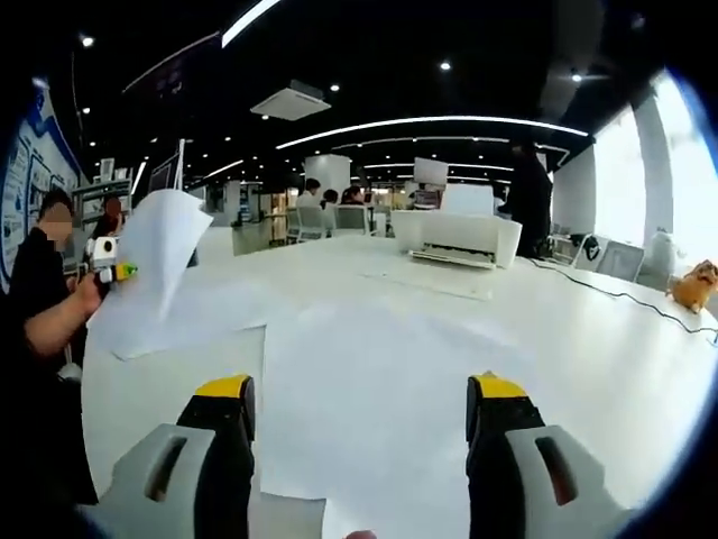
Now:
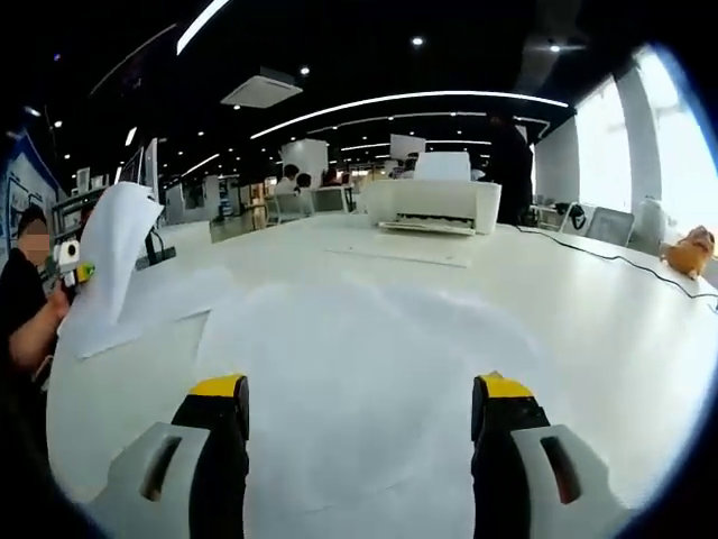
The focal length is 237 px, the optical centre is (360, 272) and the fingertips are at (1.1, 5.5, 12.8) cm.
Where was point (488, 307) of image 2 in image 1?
[505, 339]
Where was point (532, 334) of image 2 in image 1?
[542, 365]
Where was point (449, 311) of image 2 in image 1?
[469, 340]
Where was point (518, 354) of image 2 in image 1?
[528, 379]
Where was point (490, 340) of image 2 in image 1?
[506, 366]
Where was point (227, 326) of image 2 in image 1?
[276, 340]
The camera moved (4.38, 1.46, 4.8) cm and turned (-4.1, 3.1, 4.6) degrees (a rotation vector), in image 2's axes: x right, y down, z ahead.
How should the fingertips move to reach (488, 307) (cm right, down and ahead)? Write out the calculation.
Same point in image 1: (505, 339)
Lens distortion: too large to triangulate
Depth ≈ 23.2 cm
Right of the camera ≈ 14.2 cm
Down from the camera ≈ 3.8 cm
Offset = (right, down, depth) - fingertips = (14.2, 3.8, 23.2) - (1.1, 5.5, 12.8) = (13.1, -1.7, 10.4) cm
Is that point where the fingertips would close? no
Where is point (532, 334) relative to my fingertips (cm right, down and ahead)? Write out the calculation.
Same point in image 1: (542, 365)
Lens distortion: too large to triangulate
Depth ≈ 17.5 cm
Right of the camera ≈ 16.3 cm
Down from the camera ≈ 5.8 cm
Offset = (right, down, depth) - fingertips = (16.3, 5.8, 17.5) - (1.1, 5.5, 12.8) = (15.2, 0.3, 4.7) cm
Is that point where the fingertips would close? no
